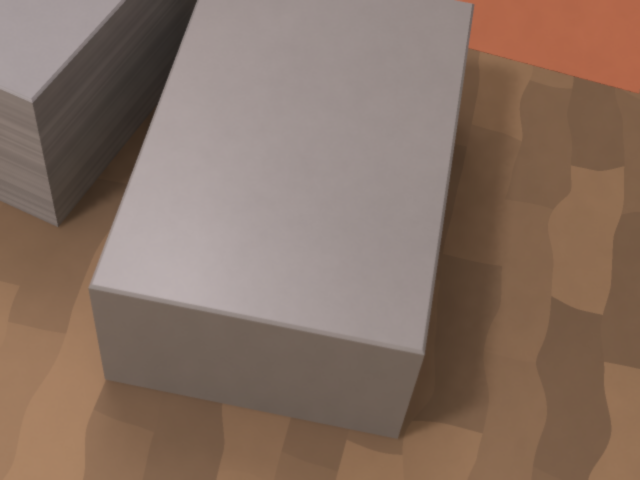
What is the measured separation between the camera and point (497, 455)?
0.980 feet

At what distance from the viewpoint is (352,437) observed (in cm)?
29.8

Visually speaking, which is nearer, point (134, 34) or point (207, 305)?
point (207, 305)

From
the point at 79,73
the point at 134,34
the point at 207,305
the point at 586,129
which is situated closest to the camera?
the point at 207,305

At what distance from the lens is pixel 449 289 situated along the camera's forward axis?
0.331 metres

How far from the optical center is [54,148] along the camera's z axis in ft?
1.011

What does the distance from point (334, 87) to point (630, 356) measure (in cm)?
12.2

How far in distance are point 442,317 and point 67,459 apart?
0.119 meters

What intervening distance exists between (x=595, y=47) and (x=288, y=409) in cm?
19.6

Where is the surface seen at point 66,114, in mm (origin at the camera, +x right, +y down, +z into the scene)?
(-74, -37, 307)

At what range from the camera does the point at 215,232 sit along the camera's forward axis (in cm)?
27.5

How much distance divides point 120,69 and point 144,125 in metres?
0.036

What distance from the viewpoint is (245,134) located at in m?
0.296

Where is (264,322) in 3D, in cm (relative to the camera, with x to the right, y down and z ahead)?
(-1.4, 2.0, 26.1)

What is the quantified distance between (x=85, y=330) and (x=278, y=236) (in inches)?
2.91

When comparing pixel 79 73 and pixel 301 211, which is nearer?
pixel 301 211

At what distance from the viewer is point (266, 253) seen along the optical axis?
0.273 m

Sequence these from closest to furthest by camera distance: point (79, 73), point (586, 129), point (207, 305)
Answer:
point (207, 305) < point (79, 73) < point (586, 129)

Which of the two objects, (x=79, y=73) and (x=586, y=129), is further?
(x=586, y=129)

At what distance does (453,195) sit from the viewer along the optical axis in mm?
353

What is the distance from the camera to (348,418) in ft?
0.964

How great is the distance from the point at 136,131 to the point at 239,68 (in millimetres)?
63

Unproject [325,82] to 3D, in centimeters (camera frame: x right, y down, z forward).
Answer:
(0.2, -4.6, 31.0)
